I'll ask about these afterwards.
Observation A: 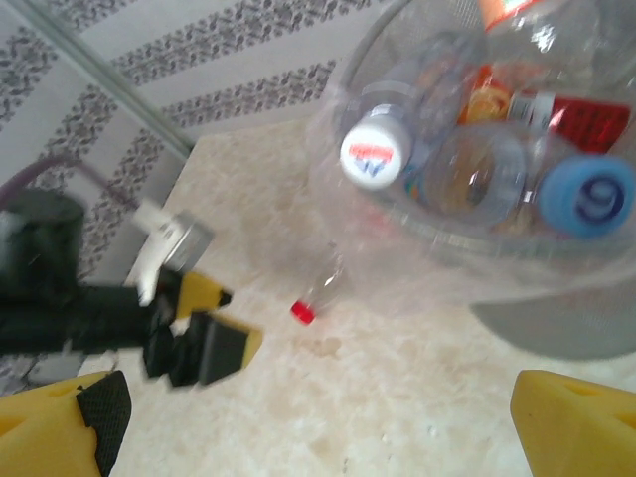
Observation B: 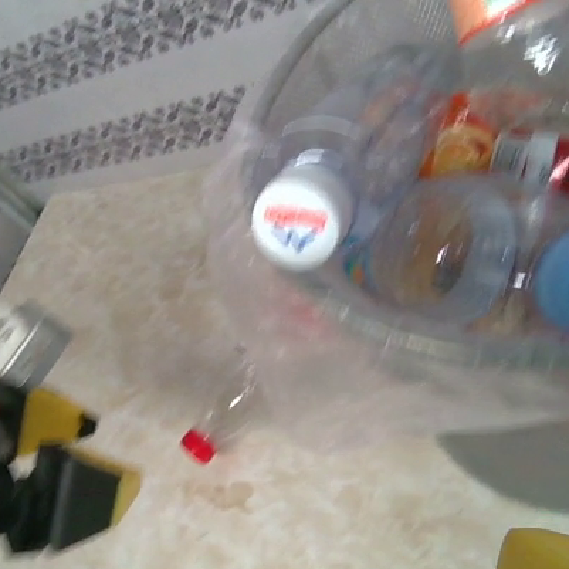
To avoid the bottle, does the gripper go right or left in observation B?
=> Left.
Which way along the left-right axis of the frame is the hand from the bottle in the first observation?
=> Left.
